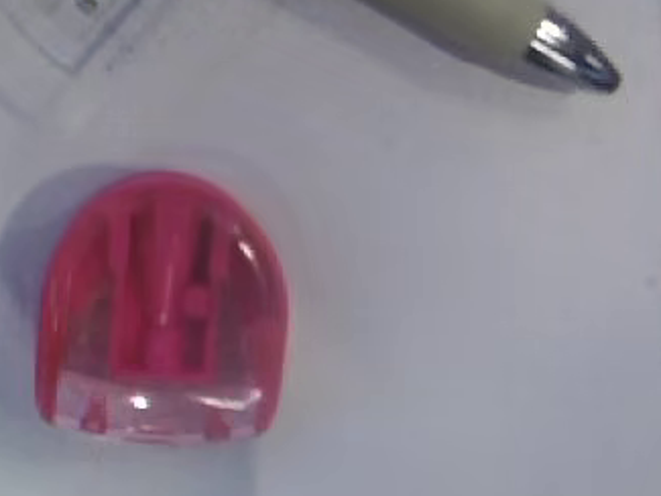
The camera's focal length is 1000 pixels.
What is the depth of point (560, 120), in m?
0.157
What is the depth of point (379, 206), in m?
0.158
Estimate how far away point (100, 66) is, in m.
0.149
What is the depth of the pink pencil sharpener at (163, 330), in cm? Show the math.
Real size ≈ 4.0 cm
Opposite edges: (155, 440), (175, 170)
Size in pixels = √((175 - 155)² + (440 - 170)²) = 271 px
Distance = focal length · real size / size in pixels = 1000 · 4.0 / 271 = 14.8 cm
